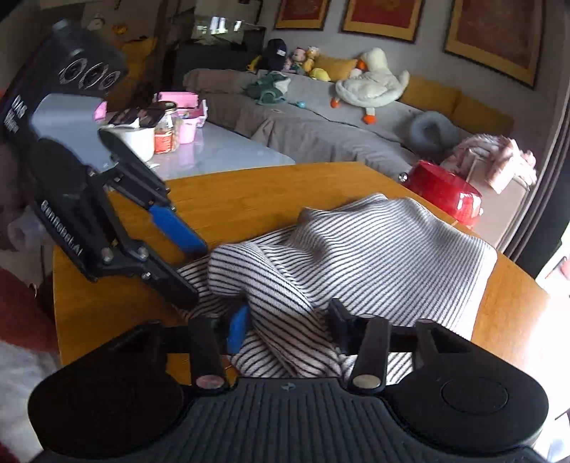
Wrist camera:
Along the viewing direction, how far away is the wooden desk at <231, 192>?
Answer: ~340 mm
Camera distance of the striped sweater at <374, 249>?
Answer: ~232 mm
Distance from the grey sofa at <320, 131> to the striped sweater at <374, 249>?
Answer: ~1198 mm
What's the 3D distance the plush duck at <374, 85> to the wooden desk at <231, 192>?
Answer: ~1699 mm
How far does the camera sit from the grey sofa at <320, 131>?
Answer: ~1281 mm
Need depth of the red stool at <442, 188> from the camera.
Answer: ~614 mm
